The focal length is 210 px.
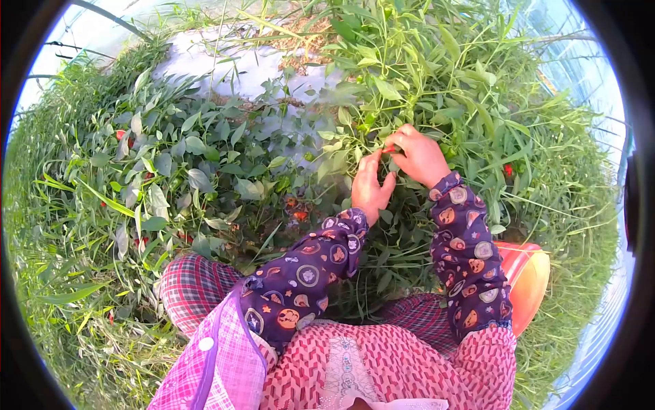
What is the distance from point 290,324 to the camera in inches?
9.24

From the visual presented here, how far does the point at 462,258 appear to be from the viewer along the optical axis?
0.936 ft

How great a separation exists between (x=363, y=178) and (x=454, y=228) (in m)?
0.194

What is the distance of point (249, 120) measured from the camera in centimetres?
61.1

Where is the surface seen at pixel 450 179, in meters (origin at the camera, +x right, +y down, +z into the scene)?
(0.217, -0.040, 0.304)

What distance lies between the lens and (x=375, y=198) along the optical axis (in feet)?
1.267

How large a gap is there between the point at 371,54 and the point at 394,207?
0.383 meters

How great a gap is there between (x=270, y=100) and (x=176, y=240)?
49.1cm

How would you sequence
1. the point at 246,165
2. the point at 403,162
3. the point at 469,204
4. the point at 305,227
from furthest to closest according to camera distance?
the point at 305,227
the point at 246,165
the point at 403,162
the point at 469,204

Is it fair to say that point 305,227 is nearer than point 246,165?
No

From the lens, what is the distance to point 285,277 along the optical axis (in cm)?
28.7

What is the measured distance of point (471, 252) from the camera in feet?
0.915

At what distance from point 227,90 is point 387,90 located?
0.611 m

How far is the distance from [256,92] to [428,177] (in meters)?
0.626

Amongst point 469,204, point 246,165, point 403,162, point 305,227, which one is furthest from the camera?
point 305,227

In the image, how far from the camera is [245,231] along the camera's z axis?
0.504 m

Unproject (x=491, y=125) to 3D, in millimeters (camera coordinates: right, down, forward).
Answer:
(186, -85, 161)

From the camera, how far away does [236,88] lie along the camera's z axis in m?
0.624

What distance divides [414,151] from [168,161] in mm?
405

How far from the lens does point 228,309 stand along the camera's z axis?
164mm

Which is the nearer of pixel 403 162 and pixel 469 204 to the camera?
pixel 469 204

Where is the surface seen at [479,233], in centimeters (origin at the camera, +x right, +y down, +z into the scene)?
(26.5, 5.0, 27.6)
